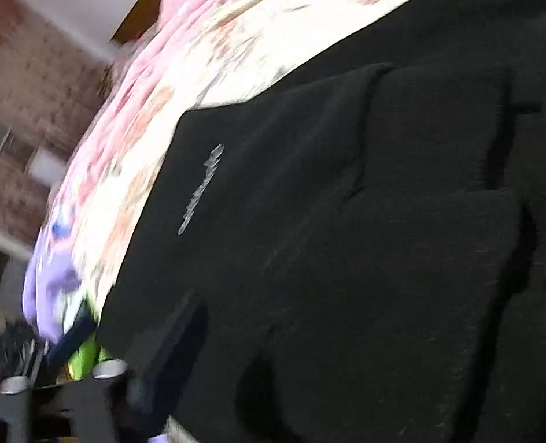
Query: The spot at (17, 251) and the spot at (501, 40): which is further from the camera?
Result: the spot at (17, 251)
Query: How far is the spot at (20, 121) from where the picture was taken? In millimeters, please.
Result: 3040 millimeters
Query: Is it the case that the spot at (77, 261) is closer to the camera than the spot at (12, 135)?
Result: yes
